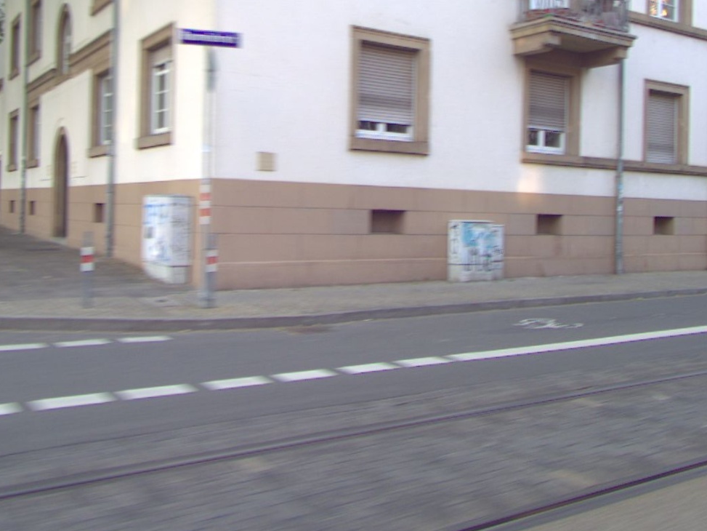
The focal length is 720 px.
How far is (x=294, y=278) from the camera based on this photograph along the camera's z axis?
11.7 meters

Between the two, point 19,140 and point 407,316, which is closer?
point 407,316

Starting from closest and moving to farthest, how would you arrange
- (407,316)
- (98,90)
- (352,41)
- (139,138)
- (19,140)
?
(407,316), (352,41), (139,138), (98,90), (19,140)

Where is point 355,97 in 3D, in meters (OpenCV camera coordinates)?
(0.03, -2.82, 12.40)

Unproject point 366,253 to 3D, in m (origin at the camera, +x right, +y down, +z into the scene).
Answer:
(0.20, -0.20, 12.59)

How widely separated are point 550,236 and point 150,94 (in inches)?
339

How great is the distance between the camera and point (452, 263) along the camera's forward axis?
13600 mm

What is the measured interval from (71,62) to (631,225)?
13962 millimetres

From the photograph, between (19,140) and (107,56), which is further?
(19,140)

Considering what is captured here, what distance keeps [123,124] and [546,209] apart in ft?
29.7

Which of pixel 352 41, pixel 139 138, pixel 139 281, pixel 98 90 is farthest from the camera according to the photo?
pixel 98 90

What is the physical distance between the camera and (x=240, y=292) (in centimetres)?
1005

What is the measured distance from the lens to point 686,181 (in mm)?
18261

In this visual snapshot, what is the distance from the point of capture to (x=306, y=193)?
38.6 feet

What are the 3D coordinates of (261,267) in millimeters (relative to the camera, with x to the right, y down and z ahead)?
(-1466, 24, 11306)

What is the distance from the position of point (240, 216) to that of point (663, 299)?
6858 millimetres

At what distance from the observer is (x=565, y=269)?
1527cm

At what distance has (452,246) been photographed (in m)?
13.5

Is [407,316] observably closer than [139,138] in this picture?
Yes

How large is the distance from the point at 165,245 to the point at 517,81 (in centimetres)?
787

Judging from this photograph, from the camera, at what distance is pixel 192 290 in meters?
9.63

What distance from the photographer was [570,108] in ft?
51.1

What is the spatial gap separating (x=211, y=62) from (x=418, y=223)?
215 inches
